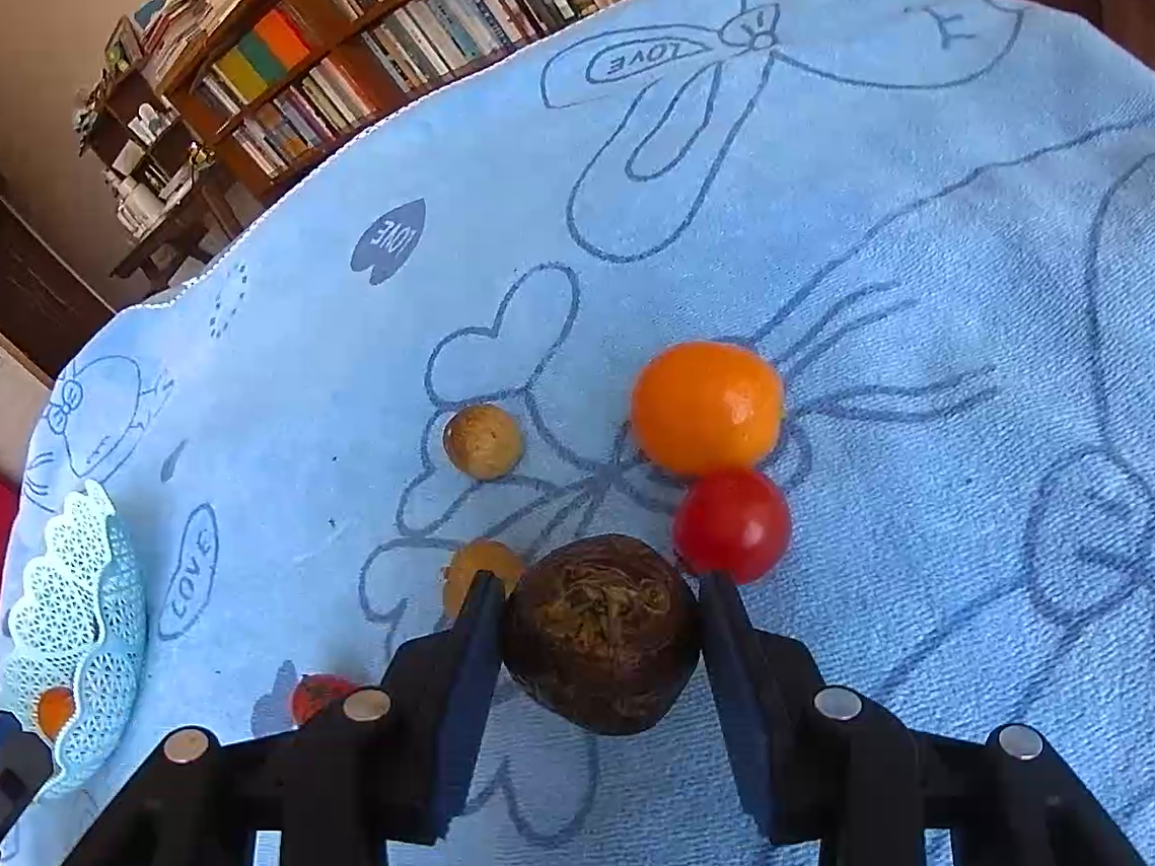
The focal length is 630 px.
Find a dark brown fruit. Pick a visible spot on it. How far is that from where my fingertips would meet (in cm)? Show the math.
Where the fingertips would meet: pixel (606, 598), depth ≈ 12.9 cm
Dark brown fruit: pixel (600, 646), depth ≈ 10.5 cm
Ahead = object depth - fingertip depth = 10.5 - 12.9 = -2.4 cm
Right of the fingertips ≈ -0.1 cm
Down from the fingertips ≈ 0.2 cm
Distance = √(ahead² + right² + down²) = √((-2.4)² + (-0.1)² + 0.2²) = 2.4 cm
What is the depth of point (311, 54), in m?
1.335
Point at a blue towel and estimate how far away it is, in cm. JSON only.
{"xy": [963, 245], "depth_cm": 16.7}
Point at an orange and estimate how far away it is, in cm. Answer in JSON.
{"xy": [707, 408], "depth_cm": 15.7}
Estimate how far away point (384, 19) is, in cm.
121.3
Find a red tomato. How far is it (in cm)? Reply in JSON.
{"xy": [732, 524], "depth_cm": 13.9}
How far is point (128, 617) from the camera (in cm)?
24.3
